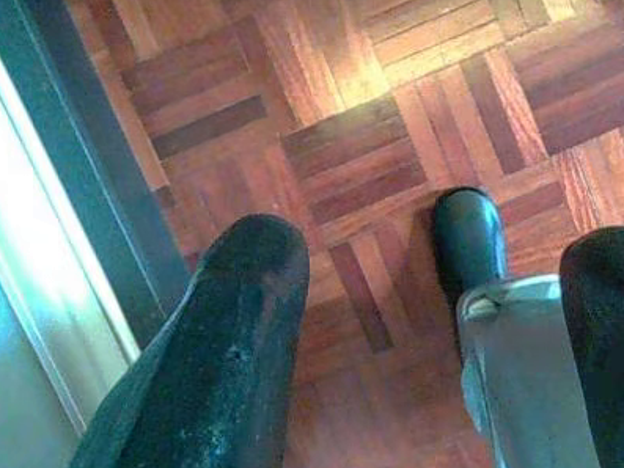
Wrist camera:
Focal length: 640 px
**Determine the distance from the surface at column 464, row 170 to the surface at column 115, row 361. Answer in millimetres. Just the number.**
383

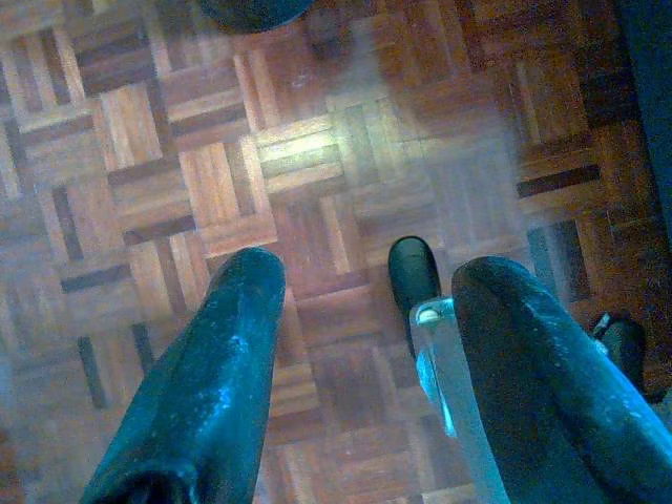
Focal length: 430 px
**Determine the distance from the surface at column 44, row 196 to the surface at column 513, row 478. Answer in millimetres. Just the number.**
796

